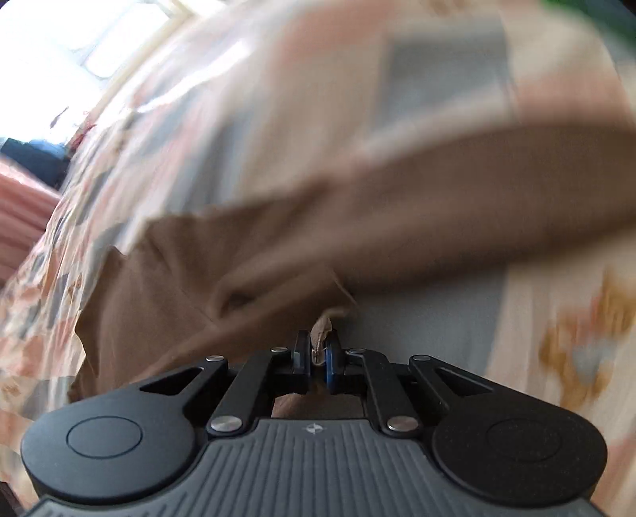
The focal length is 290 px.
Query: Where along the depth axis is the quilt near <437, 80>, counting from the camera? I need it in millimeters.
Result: Approx. 203 millimeters.
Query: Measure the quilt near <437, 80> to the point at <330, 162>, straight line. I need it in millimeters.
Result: Approx. 121 millimeters.
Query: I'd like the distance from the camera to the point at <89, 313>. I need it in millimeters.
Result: Approx. 354 millimeters.
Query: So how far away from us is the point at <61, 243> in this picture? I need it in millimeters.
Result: Approx. 586 millimeters.
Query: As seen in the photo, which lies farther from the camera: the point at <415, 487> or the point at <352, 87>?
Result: The point at <352, 87>.
